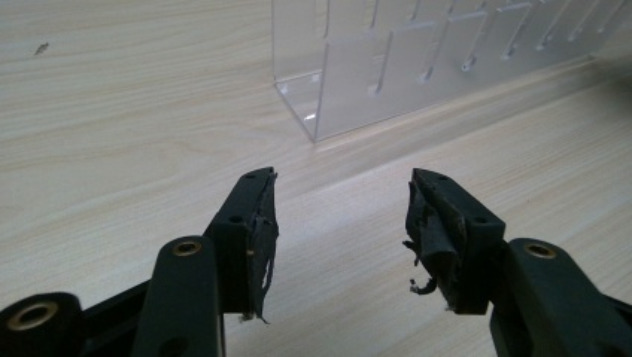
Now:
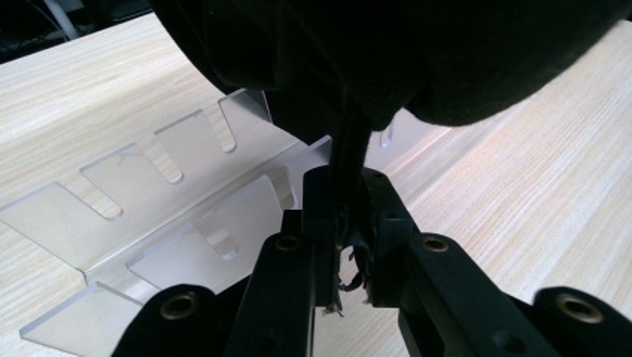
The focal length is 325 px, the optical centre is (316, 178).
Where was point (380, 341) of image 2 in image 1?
[516, 183]
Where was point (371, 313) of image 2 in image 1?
[508, 164]
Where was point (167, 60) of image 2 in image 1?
out of view
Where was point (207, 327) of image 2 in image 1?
on the gripper
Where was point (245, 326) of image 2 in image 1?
on the gripper
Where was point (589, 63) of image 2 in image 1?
out of view
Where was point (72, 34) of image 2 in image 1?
out of view
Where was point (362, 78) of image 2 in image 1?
moved
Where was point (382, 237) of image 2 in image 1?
on the gripper
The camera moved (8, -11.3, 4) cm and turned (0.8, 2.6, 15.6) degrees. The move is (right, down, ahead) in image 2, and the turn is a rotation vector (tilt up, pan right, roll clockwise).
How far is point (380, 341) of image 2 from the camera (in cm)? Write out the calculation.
Match in image 1: (516, 183)
Lens distortion: small
Corrected for the turn = (516, 183) rotated by (-0.8, -2.6, -15.6) degrees = (491, 137)
Parallax in y = 137 - 341 = -204 px
Pixels from centre = 137 - 178 = -41 px
Depth = (focal length * move down - pixels from centre * move ahead) / parallax = (325 * (-11.3) - (-41) * 4) / (-204) = (-3672.5 - (-164)) / (-204) = -3508.5 / (-204) = 17.2 cm
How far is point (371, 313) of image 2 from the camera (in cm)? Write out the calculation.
Match in image 1: (508, 164)
Lens distortion: small
Corrected for the turn = (508, 164) rotated by (-0.8, -2.6, -15.6) degrees = (479, 121)
Parallax in y = 121 - 313 = -192 px
Pixels from centre = 121 - 178 = -57 px
Depth = (focal length * move down - pixels from centre * move ahead) / parallax = (325 * (-11.3) - (-57) * 4) / (-192) = (-3672.5 - (-228)) / (-192) = -3444.5 / (-192) = 17.9 cm
